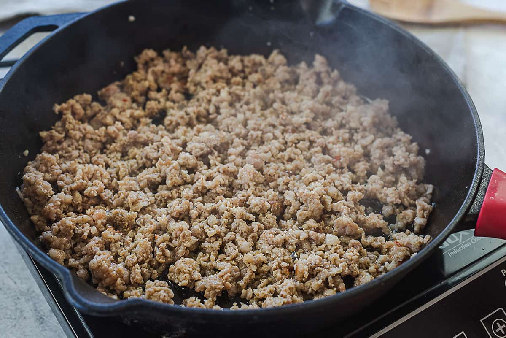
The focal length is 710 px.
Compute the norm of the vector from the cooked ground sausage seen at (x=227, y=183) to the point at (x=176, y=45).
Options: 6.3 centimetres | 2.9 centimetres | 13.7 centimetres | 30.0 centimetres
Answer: 13.7 centimetres
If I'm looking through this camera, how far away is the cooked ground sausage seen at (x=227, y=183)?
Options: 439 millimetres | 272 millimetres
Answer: 439 millimetres
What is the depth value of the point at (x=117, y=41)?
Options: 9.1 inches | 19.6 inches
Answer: 19.6 inches
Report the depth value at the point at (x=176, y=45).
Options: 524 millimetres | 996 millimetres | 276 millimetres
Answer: 524 millimetres
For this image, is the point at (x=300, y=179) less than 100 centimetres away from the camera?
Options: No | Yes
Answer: Yes
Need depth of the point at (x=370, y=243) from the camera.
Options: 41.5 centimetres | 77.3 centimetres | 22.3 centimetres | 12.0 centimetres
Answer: 41.5 centimetres
